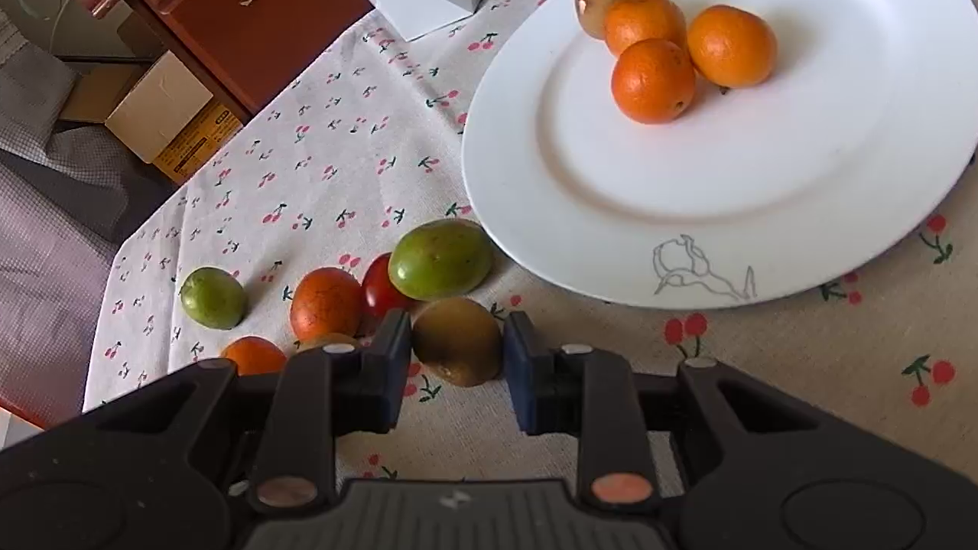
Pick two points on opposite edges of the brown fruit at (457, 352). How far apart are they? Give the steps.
Actual size ≈ 2.2 cm
Endpoints: (457, 297), (457, 385)
Size in pixels = 385 - 297 = 88 px
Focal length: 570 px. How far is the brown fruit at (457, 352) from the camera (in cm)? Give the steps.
Distance from the camera = focal length × actual size / size in pixels = 570 × 2.2 / 88 = 14.2 cm
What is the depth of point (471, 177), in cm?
21.0
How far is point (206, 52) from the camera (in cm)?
39.5
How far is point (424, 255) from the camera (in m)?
0.184
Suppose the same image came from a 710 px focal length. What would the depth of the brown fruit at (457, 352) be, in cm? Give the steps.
Distance from the camera = focal length × actual size / size in pixels = 710 × 2.2 / 88 = 17.8 cm
